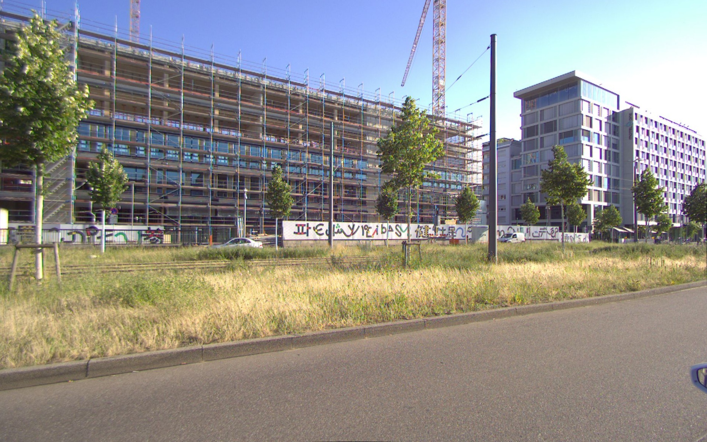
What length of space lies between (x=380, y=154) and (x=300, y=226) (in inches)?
1163

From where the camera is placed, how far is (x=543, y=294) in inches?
283

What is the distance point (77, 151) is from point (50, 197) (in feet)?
16.6

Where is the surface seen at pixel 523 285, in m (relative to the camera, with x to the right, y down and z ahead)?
(3.72, 1.31, 8.05)

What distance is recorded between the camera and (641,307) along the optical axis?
22.2ft

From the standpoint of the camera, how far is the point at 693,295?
8.13m

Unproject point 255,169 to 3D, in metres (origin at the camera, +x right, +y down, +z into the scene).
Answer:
(-12.23, -6.31, 43.95)

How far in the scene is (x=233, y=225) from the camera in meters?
43.6

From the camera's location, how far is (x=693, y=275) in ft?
34.7

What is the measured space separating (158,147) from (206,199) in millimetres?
7569

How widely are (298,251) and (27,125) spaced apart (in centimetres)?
1565

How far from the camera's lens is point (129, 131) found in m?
38.4

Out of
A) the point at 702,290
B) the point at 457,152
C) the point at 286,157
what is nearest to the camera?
the point at 702,290

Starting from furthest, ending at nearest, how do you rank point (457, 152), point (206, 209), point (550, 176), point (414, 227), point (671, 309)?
point (457, 152)
point (414, 227)
point (206, 209)
point (550, 176)
point (671, 309)

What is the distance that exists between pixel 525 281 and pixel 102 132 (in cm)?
4294

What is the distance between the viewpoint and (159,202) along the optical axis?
131ft

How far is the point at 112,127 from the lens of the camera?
37.6m

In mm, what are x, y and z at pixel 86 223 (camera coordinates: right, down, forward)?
(-24635, -3, 33145)

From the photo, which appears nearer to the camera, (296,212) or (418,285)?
(418,285)

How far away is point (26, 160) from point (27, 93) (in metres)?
1.60

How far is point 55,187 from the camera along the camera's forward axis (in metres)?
35.3

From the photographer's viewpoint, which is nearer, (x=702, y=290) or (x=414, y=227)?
(x=702, y=290)

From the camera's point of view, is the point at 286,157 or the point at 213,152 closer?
the point at 213,152
